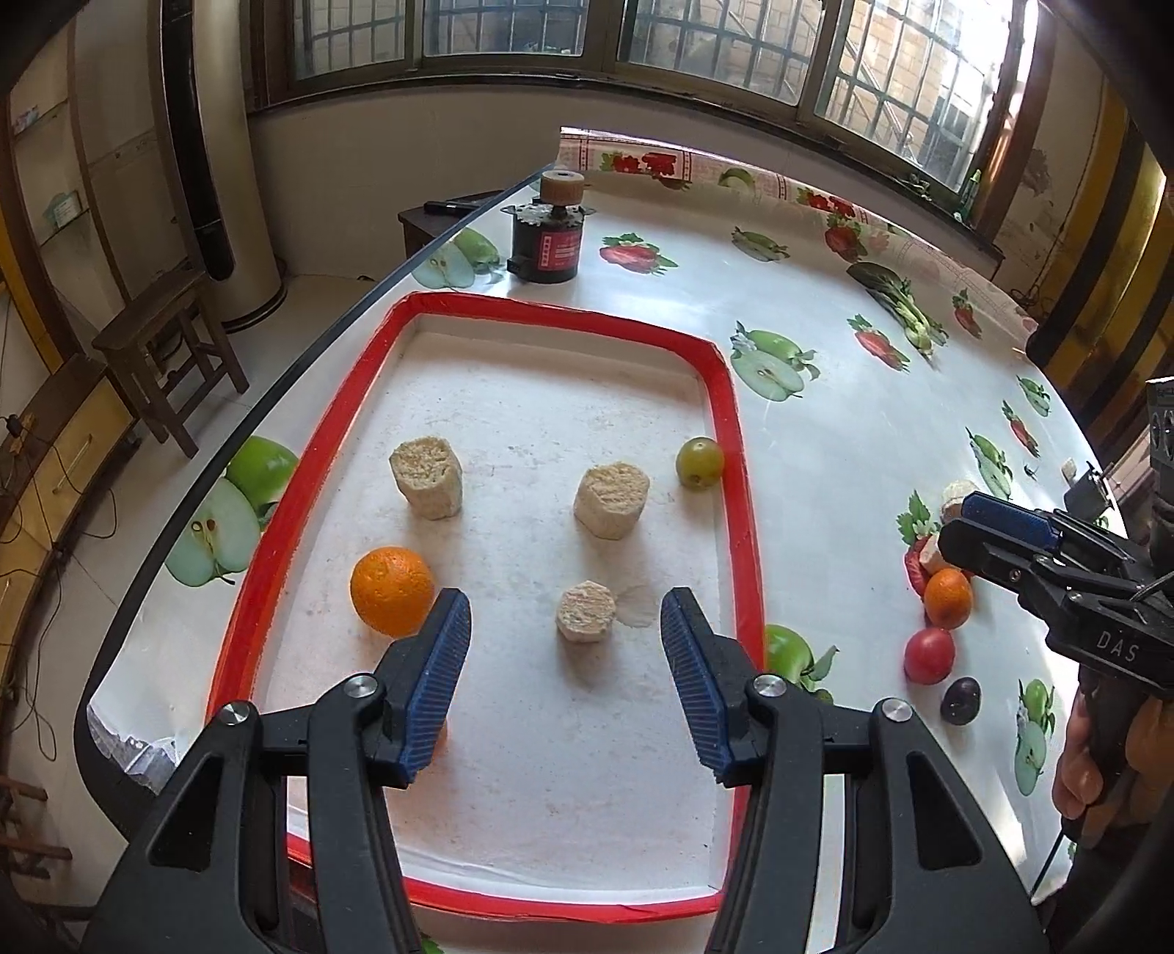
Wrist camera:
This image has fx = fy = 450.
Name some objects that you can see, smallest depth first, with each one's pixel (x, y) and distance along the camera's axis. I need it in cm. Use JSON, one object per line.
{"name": "white tray with red rim", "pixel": [568, 780], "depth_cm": 14.8}
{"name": "orange fruit", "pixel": [392, 588], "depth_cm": 15.6}
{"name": "beige cylindrical chunk", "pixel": [586, 611], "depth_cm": 17.2}
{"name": "beige cylindrical chunk", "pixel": [427, 471], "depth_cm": 18.3}
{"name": "beige cylindrical chunk", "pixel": [610, 499], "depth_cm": 19.1}
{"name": "green grape", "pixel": [700, 461], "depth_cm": 22.2}

